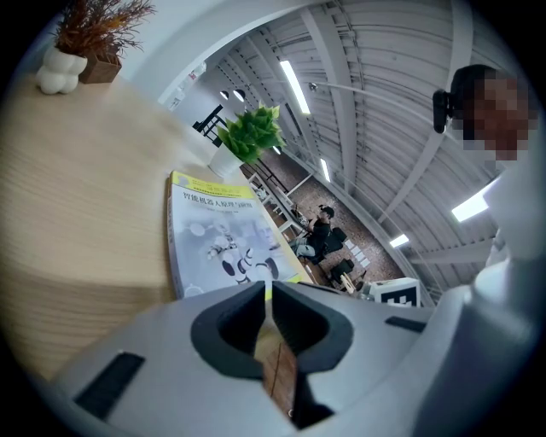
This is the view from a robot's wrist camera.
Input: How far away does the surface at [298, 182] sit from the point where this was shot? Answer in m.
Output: 4.39
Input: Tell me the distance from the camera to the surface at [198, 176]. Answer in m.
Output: 0.31
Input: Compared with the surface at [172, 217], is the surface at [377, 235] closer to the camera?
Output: no
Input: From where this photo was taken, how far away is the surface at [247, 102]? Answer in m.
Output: 4.02
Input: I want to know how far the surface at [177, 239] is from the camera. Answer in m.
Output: 0.13
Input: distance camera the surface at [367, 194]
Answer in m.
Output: 3.37
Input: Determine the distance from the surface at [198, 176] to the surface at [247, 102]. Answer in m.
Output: 5.82
